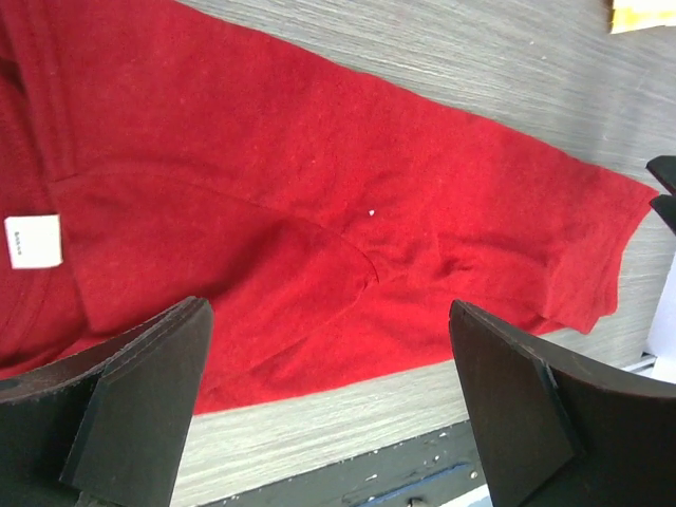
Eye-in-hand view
Q1. How much further along its pointing direction must the tool tip go to reach the level of the white label at 34,237? I need it in centimeters.
A1. 5.7 centimeters.

Q2. from the fingertips, is the red cloth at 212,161 under 6 centimeters away
A2. No.

Q3. In this picture, the white label at 34,237 is left of the gripper or right?
A3. Left.

